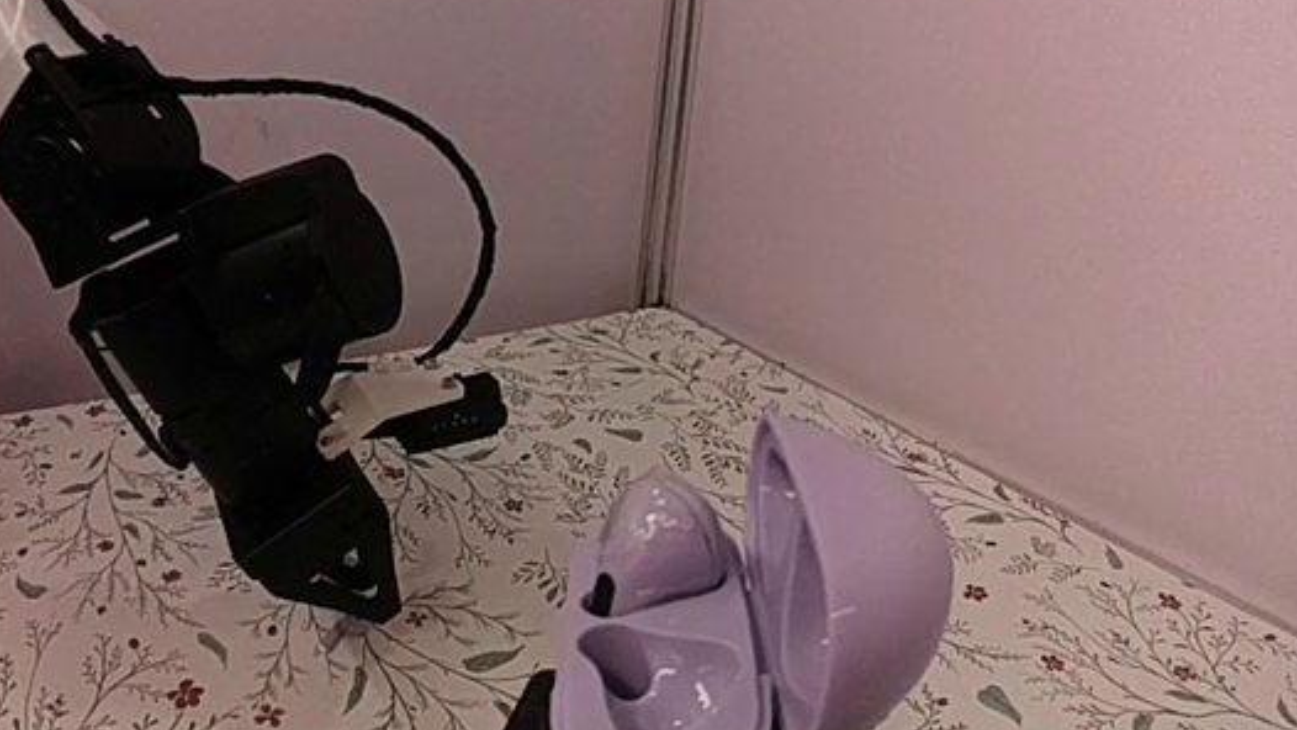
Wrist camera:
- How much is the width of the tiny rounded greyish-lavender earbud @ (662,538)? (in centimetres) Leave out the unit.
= 1.4
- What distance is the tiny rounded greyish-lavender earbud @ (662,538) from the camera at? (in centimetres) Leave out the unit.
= 8.6
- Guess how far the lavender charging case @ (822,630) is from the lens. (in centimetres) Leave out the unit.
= 6.7
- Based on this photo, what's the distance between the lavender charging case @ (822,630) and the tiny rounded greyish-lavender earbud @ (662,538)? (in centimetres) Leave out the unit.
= 2.3
